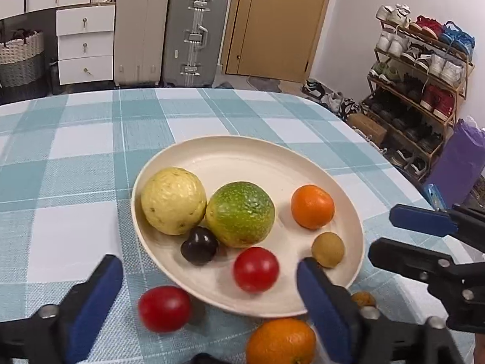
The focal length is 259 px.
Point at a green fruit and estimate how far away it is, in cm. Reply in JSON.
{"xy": [240, 213], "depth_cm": 16.2}
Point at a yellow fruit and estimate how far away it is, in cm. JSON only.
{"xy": [173, 201], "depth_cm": 16.5}
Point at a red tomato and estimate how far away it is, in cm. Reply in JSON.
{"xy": [255, 269], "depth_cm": 15.2}
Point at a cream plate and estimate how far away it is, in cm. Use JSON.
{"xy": [258, 148], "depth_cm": 27.7}
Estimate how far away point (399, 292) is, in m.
0.177
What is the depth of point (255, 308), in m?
0.150
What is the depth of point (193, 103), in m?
0.399
